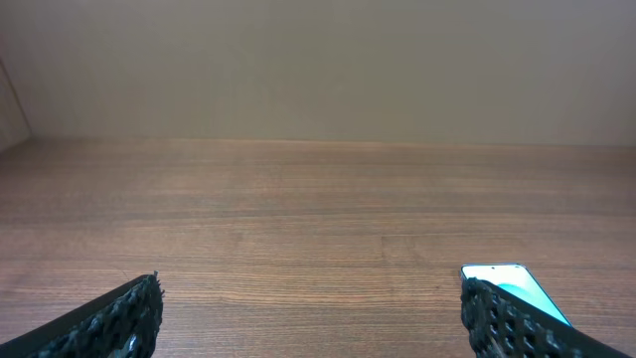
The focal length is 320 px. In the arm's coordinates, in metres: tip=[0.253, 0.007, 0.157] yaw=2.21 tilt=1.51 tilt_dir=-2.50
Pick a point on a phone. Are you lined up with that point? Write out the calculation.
Phone: pixel (511, 276)
Spot straight below the gripper: below the picture
Error right in the picture ~ 0.198 m
Error up in the picture ~ 0.168 m
Picture right, in the arm's axes = (cos(yaw), sin(yaw)) = (cos(2.21), sin(2.21)) = (-0.597, 0.803)
Picture up, in the arm's axes = (-sin(yaw), cos(yaw)) = (-0.803, -0.597)
Move = error right * picture right + error up * picture up = 0.198 * (-0.597, 0.803) + 0.168 * (-0.803, -0.597) = (-0.253, 0.059) m
Target = tip + move = (0.253, 0.007) + (-0.253, 0.059) = (0.000, 0.066) m
Distance to move = sqrt((-0.253)**2 + 0.059**2) = 0.260 m
Lined up (within 0.02 m)? 0.260 >= 0.02, so no
